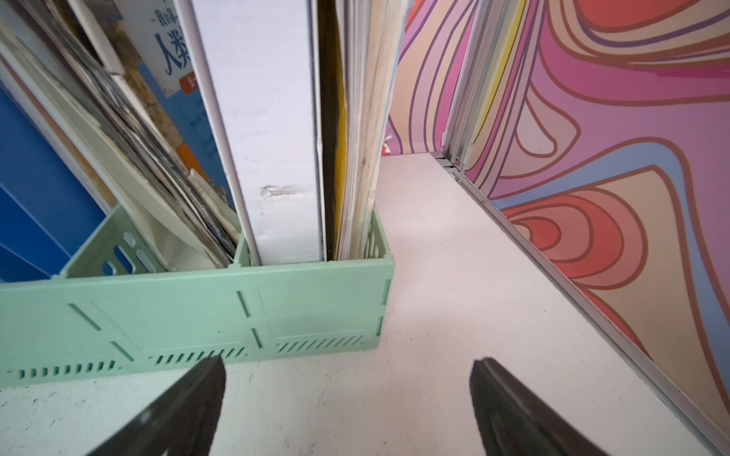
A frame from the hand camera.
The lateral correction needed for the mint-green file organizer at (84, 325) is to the left.
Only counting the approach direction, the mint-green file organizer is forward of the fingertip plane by 3.9 cm.
